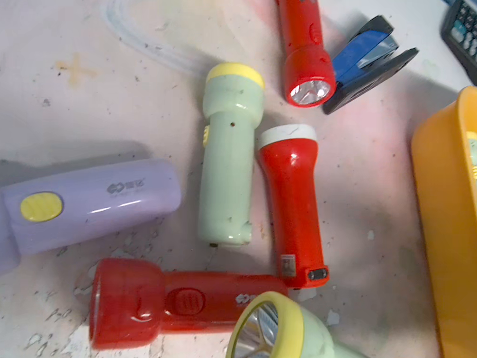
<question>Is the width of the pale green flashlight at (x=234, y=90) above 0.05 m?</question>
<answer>Nope</answer>
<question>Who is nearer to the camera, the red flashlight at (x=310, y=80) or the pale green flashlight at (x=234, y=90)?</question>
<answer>The pale green flashlight</answer>
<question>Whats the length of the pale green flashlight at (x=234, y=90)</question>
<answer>0.120 m</answer>
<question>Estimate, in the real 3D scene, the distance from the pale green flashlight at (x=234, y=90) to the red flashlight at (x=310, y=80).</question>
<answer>0.085 m</answer>
